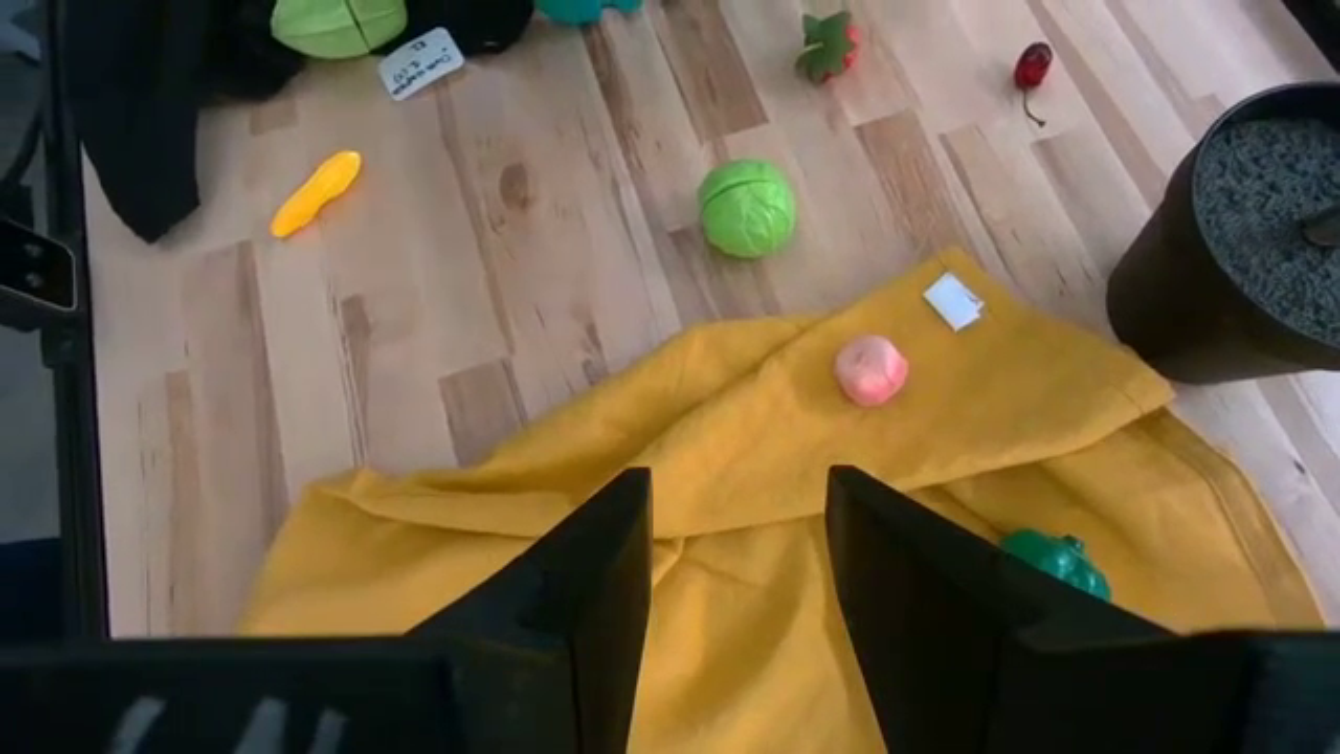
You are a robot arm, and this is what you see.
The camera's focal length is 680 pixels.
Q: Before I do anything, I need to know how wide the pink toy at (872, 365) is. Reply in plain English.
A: For the pink toy at (872, 365), the width is 31 mm.
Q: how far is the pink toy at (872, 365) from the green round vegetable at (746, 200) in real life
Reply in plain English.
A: Straight-line distance, the green round vegetable at (746, 200) to the pink toy at (872, 365): 103 mm.
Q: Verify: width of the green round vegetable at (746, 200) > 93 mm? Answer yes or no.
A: no
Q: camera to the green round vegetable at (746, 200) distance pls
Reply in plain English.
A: In this image, the depth of the green round vegetable at (746, 200) is roughly 340 mm.
